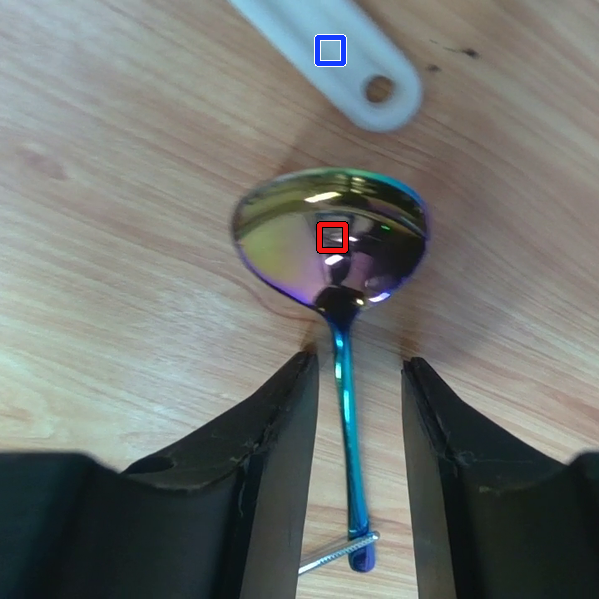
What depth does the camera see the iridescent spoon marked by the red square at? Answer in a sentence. The iridescent spoon marked by the red square has a depth from the camera of 0.110 meters.
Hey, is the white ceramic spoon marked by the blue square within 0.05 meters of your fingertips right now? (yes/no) no
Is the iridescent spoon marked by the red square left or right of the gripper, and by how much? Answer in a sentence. To line the gripper up with the iridescent spoon marked by the red square, it needs to move 0.005 meters left.
